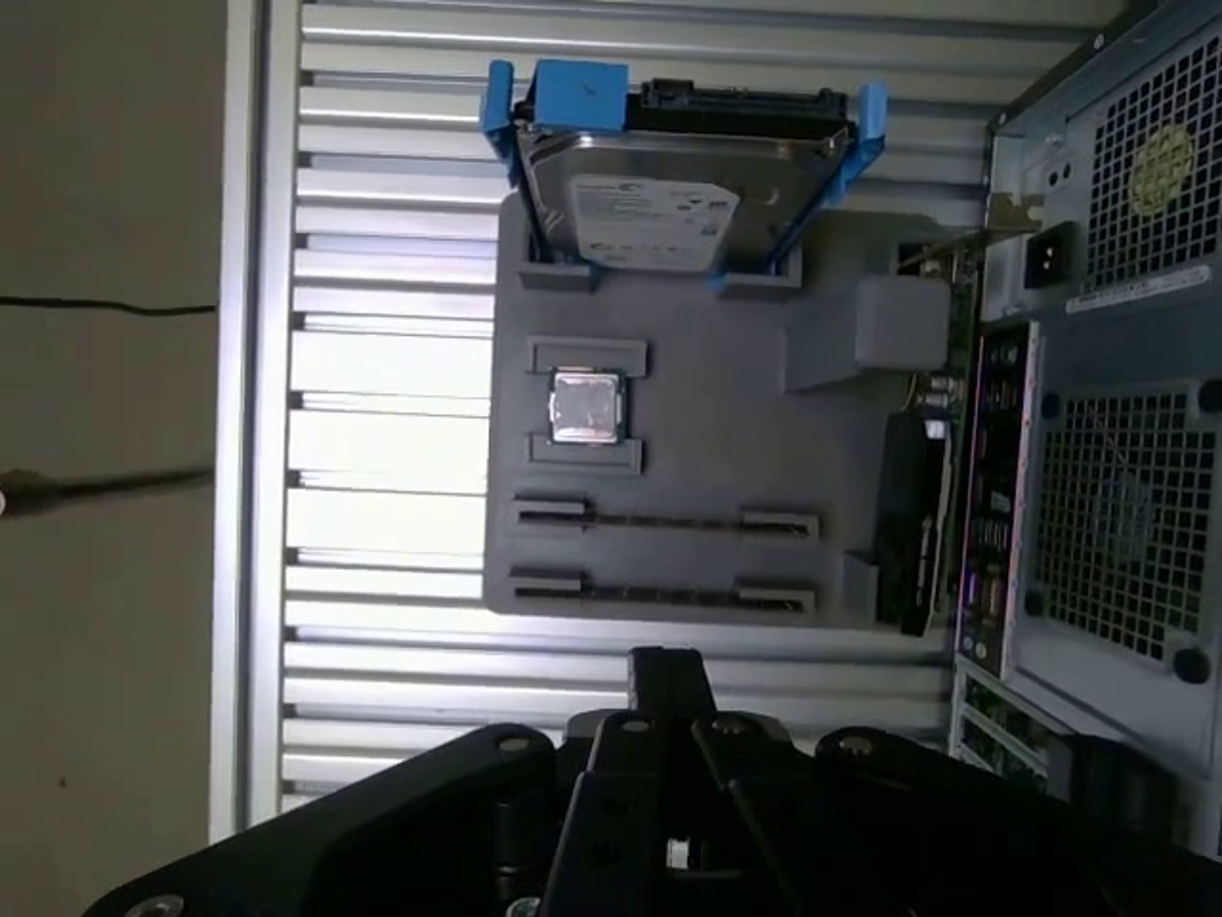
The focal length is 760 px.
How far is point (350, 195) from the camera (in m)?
0.370
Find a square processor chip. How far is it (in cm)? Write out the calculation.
Location: (587, 396)
Endpoints: (548, 406), (623, 406)
Apparent size = 623 - 548 = 75 px
True size ≈ 3.5 cm
Depth = focal length · true size / apparent size = 760 · 3.5 / 75 = 35.5 cm
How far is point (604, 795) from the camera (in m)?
0.091
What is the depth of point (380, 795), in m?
0.095
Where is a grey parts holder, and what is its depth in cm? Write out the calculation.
Location: (728, 514)
Endpoints: (697, 622), (715, 290)
Apparent size = √((715 - 697)² + (622 - 290)²) = 332 px
True size ≈ 16.1 cm
Depth = focal length · true size / apparent size = 760 · 16.1 / 332 = 36.9 cm
